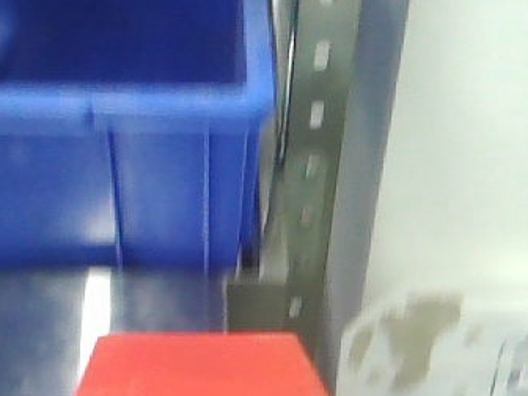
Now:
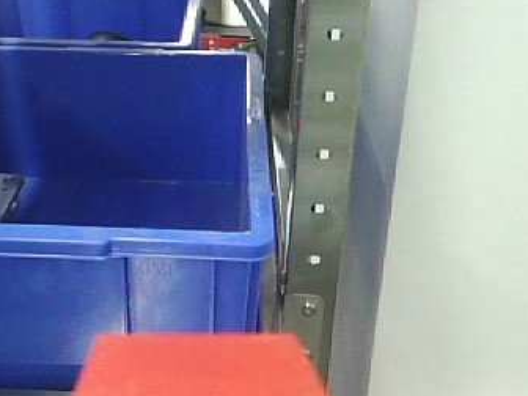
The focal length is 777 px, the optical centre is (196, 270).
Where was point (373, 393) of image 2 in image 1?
[374, 255]
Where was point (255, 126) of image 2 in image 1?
out of view
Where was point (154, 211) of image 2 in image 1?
[142, 61]
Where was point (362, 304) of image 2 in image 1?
[366, 160]
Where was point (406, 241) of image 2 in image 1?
[416, 92]
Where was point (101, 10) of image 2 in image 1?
out of view
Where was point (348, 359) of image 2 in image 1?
[349, 216]
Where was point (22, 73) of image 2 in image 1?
out of view
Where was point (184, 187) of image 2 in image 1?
[173, 32]
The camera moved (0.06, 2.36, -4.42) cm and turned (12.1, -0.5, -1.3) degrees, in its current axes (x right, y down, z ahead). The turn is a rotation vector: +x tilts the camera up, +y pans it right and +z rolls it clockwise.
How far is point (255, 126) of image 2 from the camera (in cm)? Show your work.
Same point in image 1: out of view, so can't triangulate
Estimated depth ~ 70.7 cm
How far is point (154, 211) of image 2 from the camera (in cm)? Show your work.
Same point in image 1: (142, 61)
Lens distortion: small
Without the rotation = (142, 61) rotated by (-12.1, 0.5, 1.3) degrees = (153, 229)
Shift in y = 229 - 211 = 18 px
Pixels from centre = 229 - 270 = -41 px
Depth = (focal length * move down - pixels from centre * move ahead) / shift = (777 * 2.36 - (-41) * (-4.42)) / 18 = (1833.72 - 181.22) / 18 = 1652.5 / 18 = 91.8 cm
